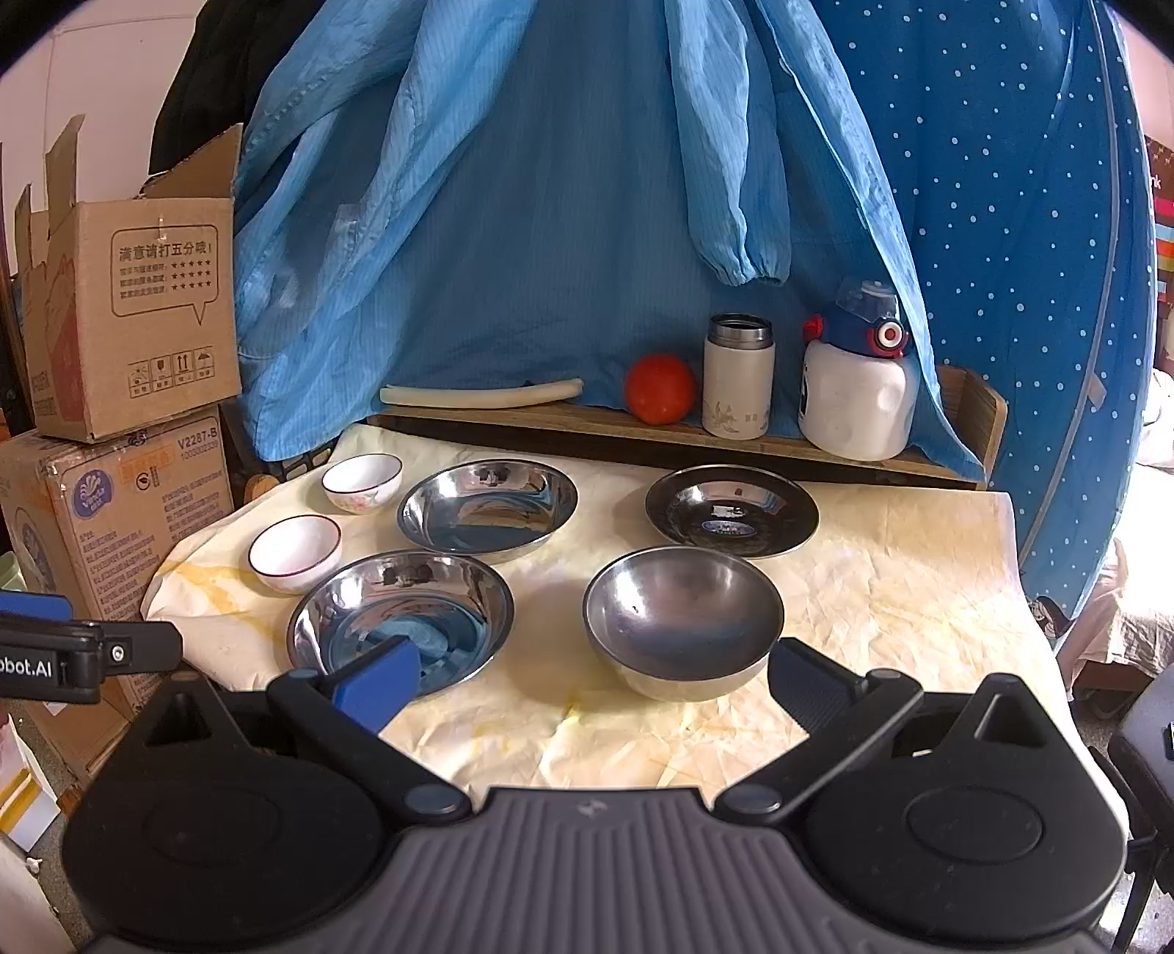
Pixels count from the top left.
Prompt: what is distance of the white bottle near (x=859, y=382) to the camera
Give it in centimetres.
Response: 41.1 centimetres

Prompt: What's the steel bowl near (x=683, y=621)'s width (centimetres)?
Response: 12.8 centimetres

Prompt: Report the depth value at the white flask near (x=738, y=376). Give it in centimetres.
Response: 46.7 centimetres

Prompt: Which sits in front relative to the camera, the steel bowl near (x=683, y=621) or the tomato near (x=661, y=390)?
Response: The steel bowl

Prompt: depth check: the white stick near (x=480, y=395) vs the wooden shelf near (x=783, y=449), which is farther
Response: The white stick

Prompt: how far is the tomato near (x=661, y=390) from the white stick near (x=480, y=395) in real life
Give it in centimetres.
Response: 20.2 centimetres

